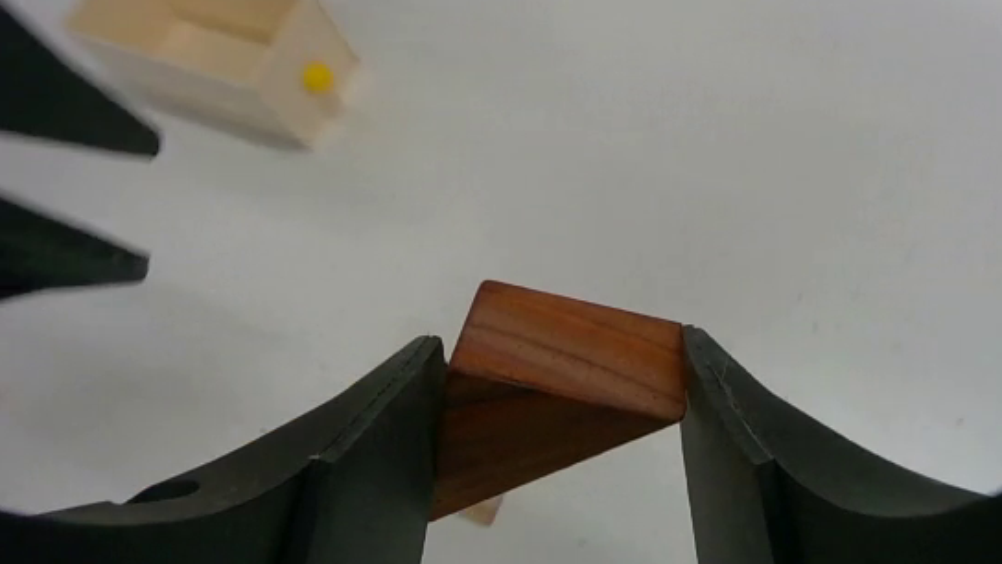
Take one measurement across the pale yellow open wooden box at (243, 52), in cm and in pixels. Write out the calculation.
True size ≈ 17.7 cm
Edge pixels: (77, 0), (349, 86)
Apparent size = √((349 - 77)² + (86 - 0)²) = 285 px
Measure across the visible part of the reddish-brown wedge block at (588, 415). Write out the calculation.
True size ≈ 4.1 cm
Edge pixels: (445, 398), (670, 425)
Apparent size = √((670 - 445)² + (425 - 398)²) = 227 px
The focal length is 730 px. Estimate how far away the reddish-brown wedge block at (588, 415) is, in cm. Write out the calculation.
Depth = focal length · true size / apparent size = 730 · 4.1 / 227 = 13.2 cm
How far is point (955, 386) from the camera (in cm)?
36.5
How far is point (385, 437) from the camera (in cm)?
9.9
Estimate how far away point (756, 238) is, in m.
0.410
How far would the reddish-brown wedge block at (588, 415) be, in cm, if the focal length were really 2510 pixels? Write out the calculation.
Depth = focal length · true size / apparent size = 2510 · 4.1 / 227 = 45.3 cm
